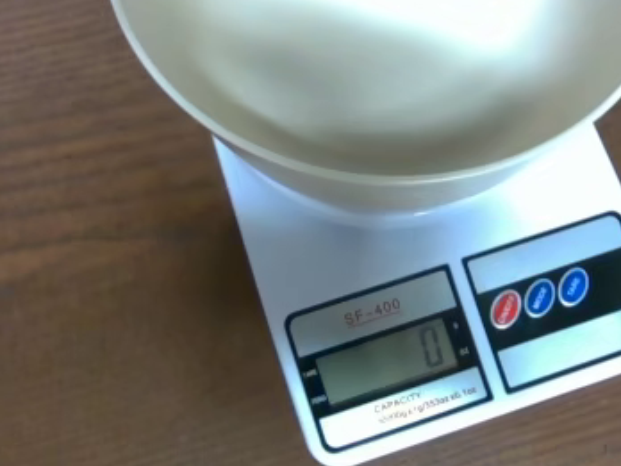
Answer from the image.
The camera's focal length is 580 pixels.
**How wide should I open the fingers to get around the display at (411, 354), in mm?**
19mm

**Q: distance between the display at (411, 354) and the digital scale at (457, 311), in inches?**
1.0in

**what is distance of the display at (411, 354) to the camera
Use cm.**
22.4cm

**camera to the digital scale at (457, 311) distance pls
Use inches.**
8.9in

